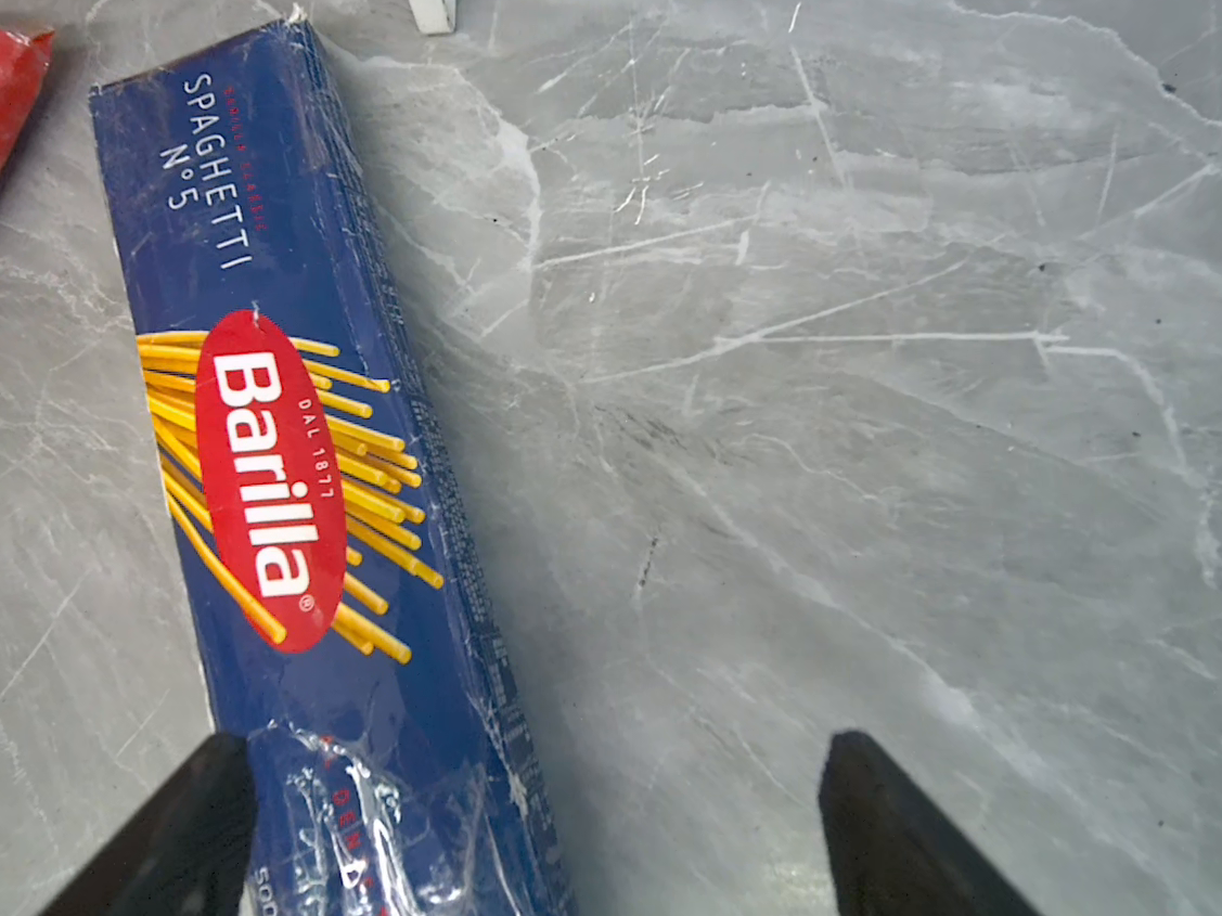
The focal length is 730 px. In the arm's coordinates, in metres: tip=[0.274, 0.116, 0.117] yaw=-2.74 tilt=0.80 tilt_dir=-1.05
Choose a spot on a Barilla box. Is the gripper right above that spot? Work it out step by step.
Barilla box: at (402, 877)
Spot straight below the gripper: (590, 688)
Error right in the image ≈ -0.037 m
Error up in the image ≈ -0.030 m
Image right, in the arm's axes = (cos(yaw), sin(yaw)) = (cos(-2.74), sin(-2.74)) = (-0.920, -0.391)
Image up, in the arm's axes = (-sin(yaw), cos(yaw)) = (0.391, -0.920)
Move = error right × image right + error up × image up = -0.037 × (-0.920, -0.391) + (-0.030) × (0.391, -0.920) = (0.022, 0.042) m
Goal = tip + move = (0.274, 0.116) + (0.022, 0.042) = (0.296, 0.158) m
Distance to move = √(0.022² + 0.042²) = 0.047 m
Lined up (within 0.02 m)? 0.047 ≥ 0.02, so no
